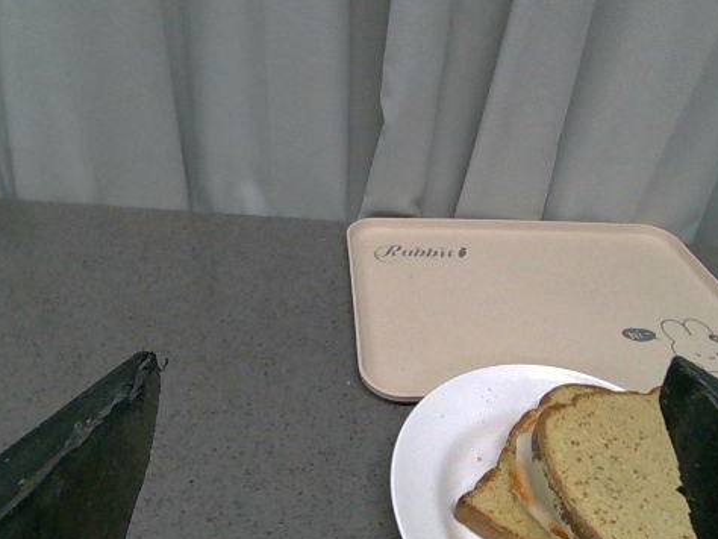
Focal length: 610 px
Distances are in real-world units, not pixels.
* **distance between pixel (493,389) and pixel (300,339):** 6.6 in
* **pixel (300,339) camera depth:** 20.4 in
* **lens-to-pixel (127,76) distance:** 23.7 in
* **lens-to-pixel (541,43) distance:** 22.5 in
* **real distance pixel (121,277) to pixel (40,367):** 5.0 in
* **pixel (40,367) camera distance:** 18.5 in
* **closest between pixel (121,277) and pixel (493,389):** pixel (493,389)
